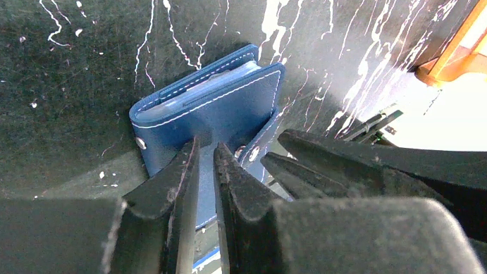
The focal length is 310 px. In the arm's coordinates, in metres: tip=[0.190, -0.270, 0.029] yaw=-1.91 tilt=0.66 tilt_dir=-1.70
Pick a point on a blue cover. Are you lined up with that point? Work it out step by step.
Blue cover: at (232, 117)
Where the gripper would land if it went straight down: (203, 143)
Offset right in the picture ≈ 0.017 m
Offset up in the picture ≈ 0.008 m
Picture right, in the arm's axes = (cos(yaw), sin(yaw)) = (cos(-1.91), sin(-1.91)) = (-0.333, -0.943)
Picture up, in the arm's axes = (-sin(yaw), cos(yaw)) = (0.943, -0.333)
Move = offset right * picture right + offset up * picture up = 0.017 * (-0.333, -0.943) + 0.008 * (0.943, -0.333) = (0.002, -0.019) m
Goal = tip + move = (0.190, -0.270) + (0.002, -0.019) = (0.192, -0.289) m
Length of the move = sqrt(0.002^2 + (-0.019)^2) = 0.019 m
Lined up (within 0.02 m)? 0.019 < 0.02, so yes
